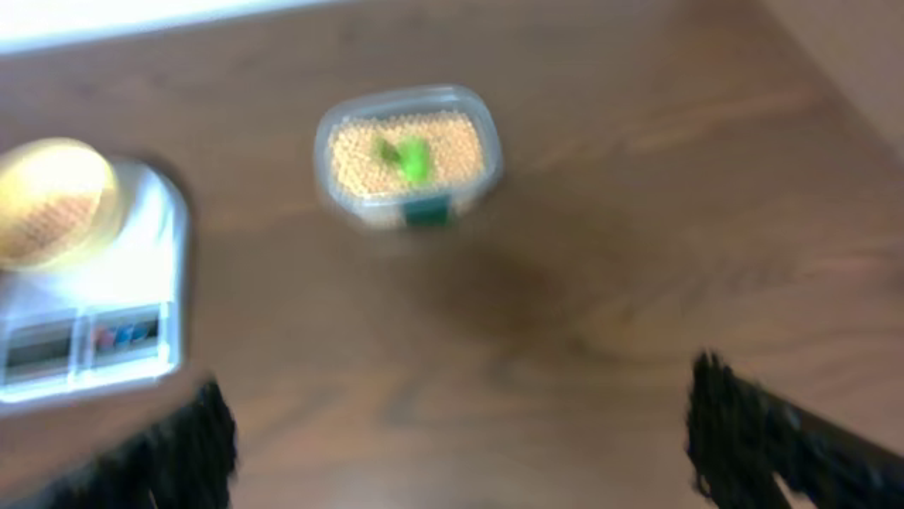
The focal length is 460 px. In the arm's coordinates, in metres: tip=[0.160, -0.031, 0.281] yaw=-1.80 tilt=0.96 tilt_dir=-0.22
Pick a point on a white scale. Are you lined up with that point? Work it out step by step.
White scale: at (89, 317)
Spot straight below the gripper: (455, 493)
Gap right in the image ~ -0.320 m
Gap up in the image ~ 0.133 m
Image right, in the arm's axes = (cos(yaw), sin(yaw)) = (cos(-1.80), sin(-1.80)) = (-0.227, -0.974)
Image up, in the arm's axes = (-sin(yaw), cos(yaw)) = (0.974, -0.227)
Move = gap right * image right + gap up * image up = -0.320 * (-0.227, -0.974) + 0.133 * (0.974, -0.227) = (0.202, 0.281) m
Goal = tip + move = (0.160, -0.031) + (0.202, 0.281) = (0.362, 0.250) m
Length of the move = sqrt(0.202**2 + 0.281**2) = 0.346 m
Lined up (within 0.02 m)? 0.346 >= 0.02, so no
